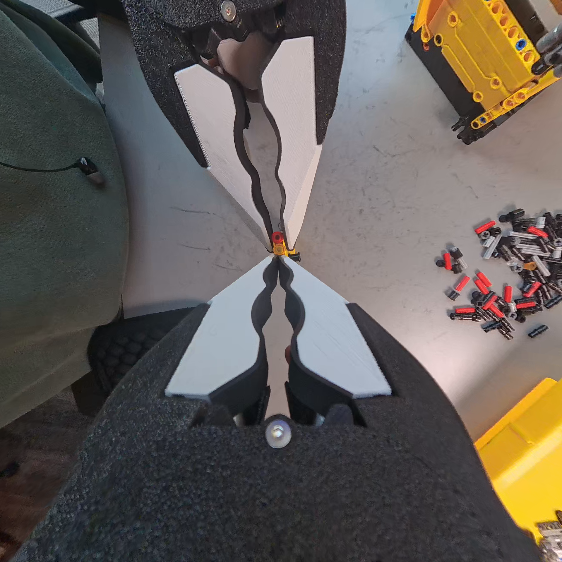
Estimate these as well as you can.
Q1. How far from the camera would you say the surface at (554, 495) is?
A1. Roughly 259 mm from the viewpoint.

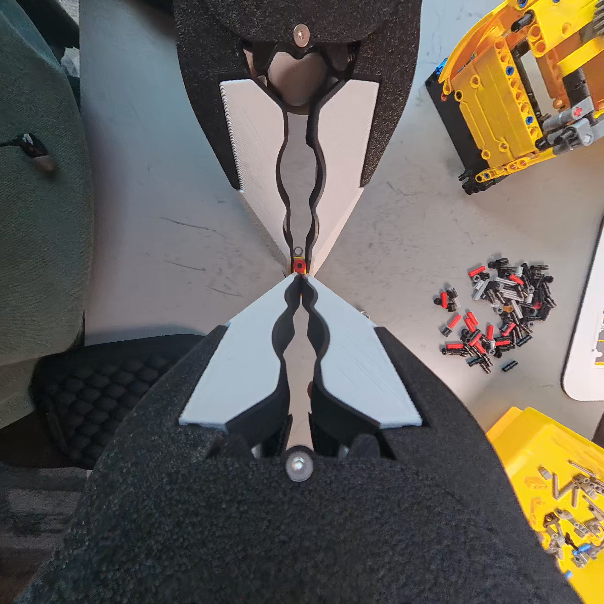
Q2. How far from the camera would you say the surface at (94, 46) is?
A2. Roughly 196 mm from the viewpoint.

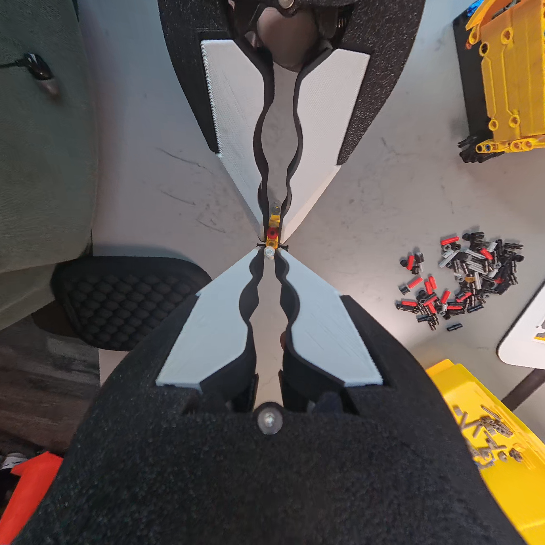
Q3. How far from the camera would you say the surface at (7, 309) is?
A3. Roughly 224 mm from the viewpoint.

